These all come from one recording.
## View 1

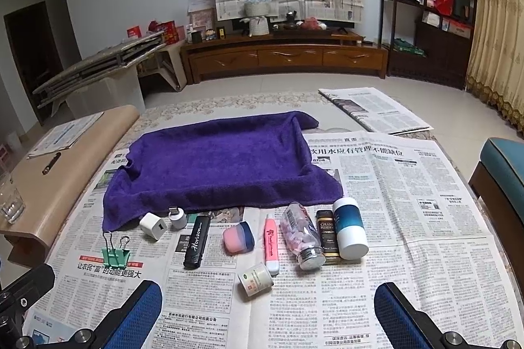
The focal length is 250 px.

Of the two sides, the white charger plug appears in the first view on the left.
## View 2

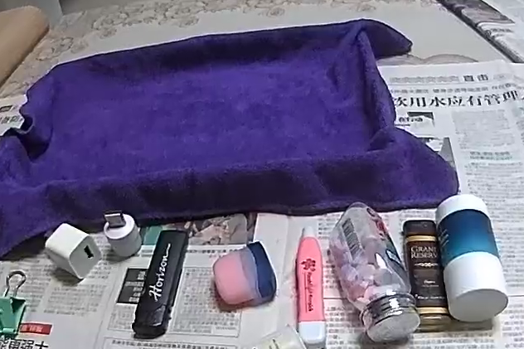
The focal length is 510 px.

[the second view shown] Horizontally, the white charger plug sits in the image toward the left.
